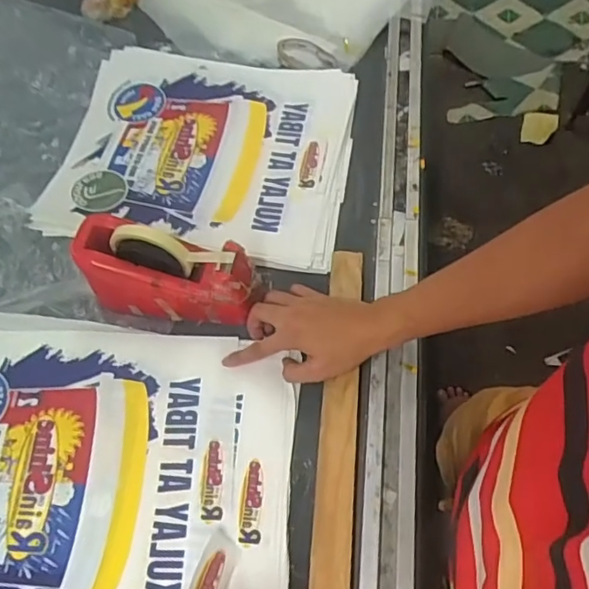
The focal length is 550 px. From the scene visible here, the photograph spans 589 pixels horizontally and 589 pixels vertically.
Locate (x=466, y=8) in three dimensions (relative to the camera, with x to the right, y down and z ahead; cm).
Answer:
(70.5, -116.8, 225.9)

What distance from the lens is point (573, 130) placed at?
1741mm

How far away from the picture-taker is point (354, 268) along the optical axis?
2.164ft

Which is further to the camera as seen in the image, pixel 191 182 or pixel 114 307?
pixel 191 182

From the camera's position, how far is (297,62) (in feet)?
2.95

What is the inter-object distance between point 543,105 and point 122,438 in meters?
1.75

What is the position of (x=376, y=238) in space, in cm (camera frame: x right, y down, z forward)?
(10.4, -7.0, 70.0)

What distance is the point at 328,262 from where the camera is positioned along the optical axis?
0.70 m

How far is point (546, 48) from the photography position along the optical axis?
204.3cm

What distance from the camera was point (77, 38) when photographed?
3.118ft

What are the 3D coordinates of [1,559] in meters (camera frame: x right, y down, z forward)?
(-0.291, 0.263, 0.549)

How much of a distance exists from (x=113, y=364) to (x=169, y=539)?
0.664 ft

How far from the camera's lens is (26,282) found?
2.359 ft

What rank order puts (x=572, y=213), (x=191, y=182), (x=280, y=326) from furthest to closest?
(x=191, y=182) > (x=280, y=326) > (x=572, y=213)

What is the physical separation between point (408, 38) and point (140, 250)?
0.62 m

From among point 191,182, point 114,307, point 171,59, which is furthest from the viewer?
point 171,59

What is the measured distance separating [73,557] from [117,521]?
0.05 m

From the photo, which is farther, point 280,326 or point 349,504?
point 280,326

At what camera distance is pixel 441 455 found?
746 millimetres

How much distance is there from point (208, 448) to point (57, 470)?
16.2cm

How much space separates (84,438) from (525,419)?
0.45 metres

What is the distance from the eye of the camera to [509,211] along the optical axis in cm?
167.2
